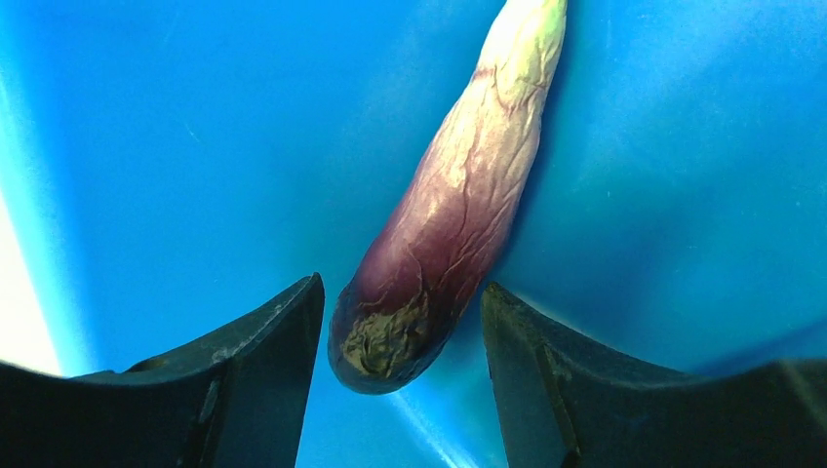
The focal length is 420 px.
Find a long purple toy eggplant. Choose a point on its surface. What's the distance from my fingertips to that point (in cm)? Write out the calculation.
Where the fingertips would meet: at (400, 291), depth ≈ 14.9 cm
Long purple toy eggplant: at (458, 195), depth ≈ 12.0 cm
Forward = object depth - fingertip depth = 12.0 - 14.9 = -2.9 cm
Right of the fingertips ≈ 1.7 cm
Down from the fingertips ≈ -3.1 cm
Distance = √(forward² + right² + down²) = √((-2.9)² + 1.7² + (-3.1)²) = 4.6 cm
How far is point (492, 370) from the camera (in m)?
0.130
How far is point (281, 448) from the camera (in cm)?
10.5
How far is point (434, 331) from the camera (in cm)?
14.1
